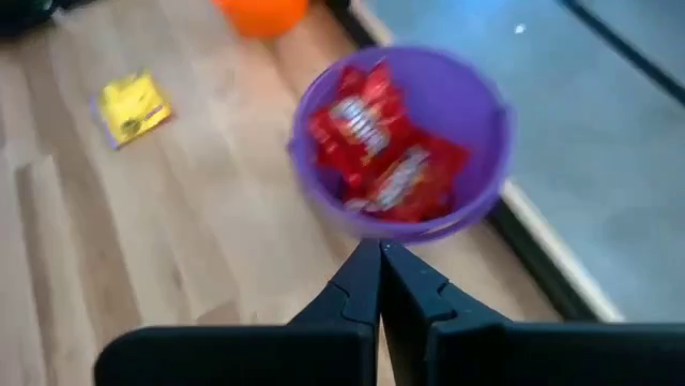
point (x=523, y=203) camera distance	12.6 in
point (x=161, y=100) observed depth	15.5 in
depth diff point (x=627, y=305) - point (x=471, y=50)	-16.3 in
